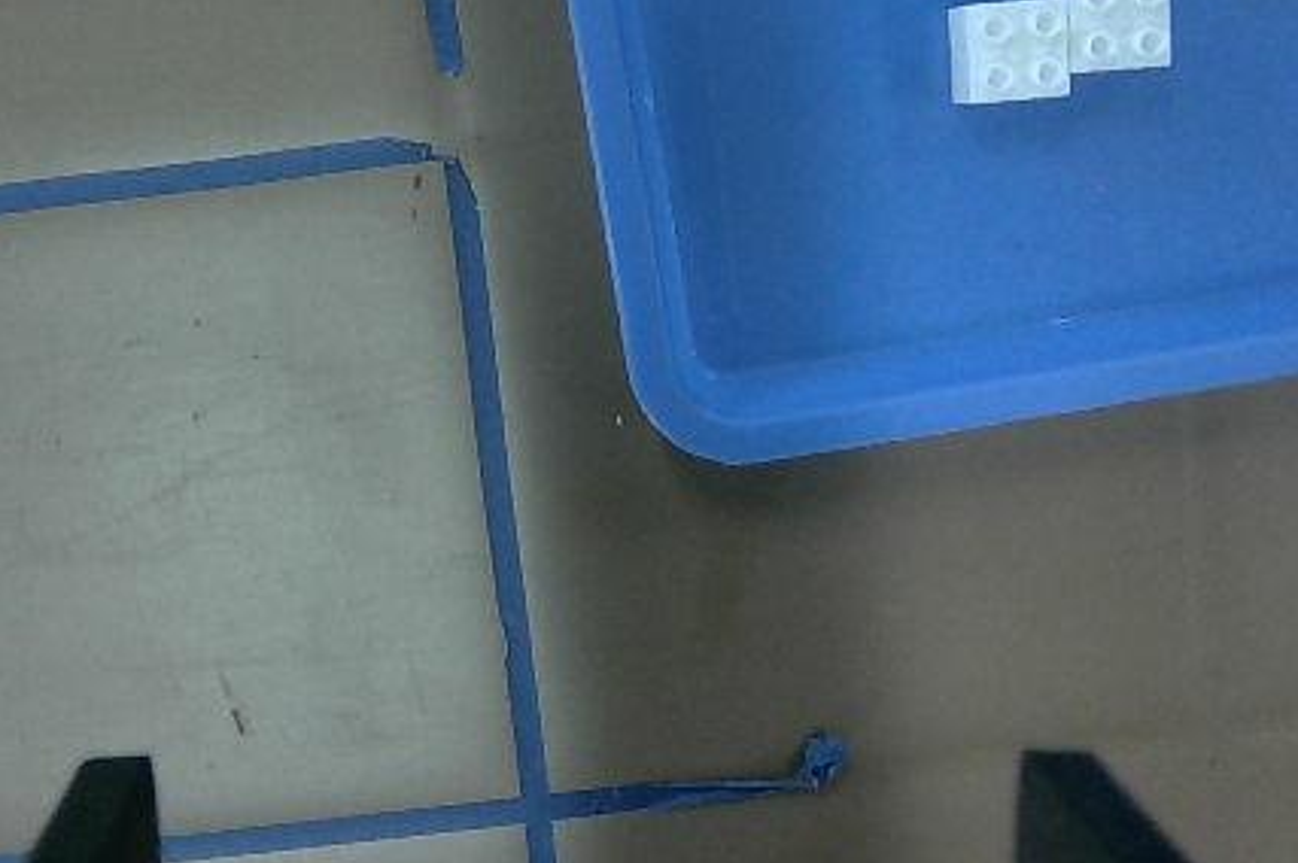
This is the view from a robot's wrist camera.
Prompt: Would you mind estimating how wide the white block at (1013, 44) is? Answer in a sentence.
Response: The white block at (1013, 44) is approximately 3.6 cm in width.

